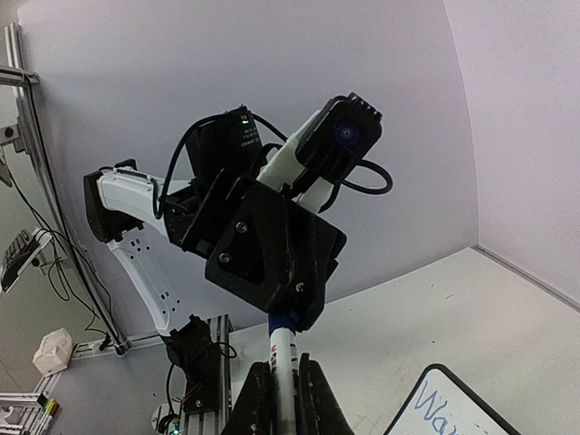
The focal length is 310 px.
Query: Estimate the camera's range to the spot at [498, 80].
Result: 55.4 cm.
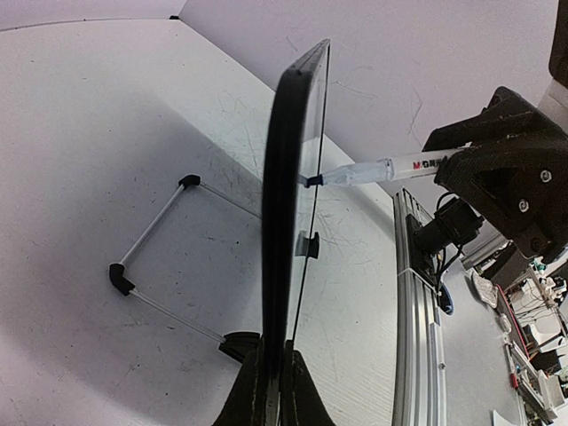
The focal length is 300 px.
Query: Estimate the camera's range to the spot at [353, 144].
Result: 71.4 cm.
